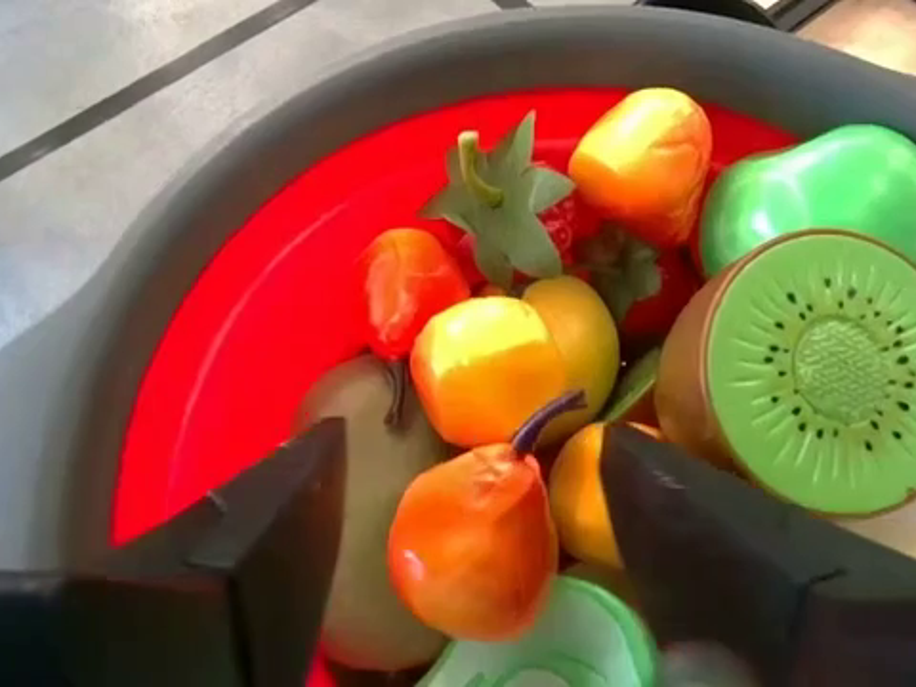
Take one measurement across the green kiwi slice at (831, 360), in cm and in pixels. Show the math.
Actual size ~ 4.5 cm
Opposite edges: (786, 238), (887, 508)
Size in pixels = sqrt((887 - 786)**2 + (508 - 238)**2) = 288 px
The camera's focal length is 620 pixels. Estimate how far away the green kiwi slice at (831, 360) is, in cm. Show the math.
Depth = focal length * actual size / size in pixels = 620 * 4.5 / 288 = 9.7 cm
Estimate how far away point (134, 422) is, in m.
0.119
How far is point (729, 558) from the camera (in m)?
0.069
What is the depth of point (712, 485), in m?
0.079
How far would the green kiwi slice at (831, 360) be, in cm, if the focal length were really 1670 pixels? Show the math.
Depth = focal length * actual size / size in pixels = 1670 * 4.5 / 288 = 26.1 cm
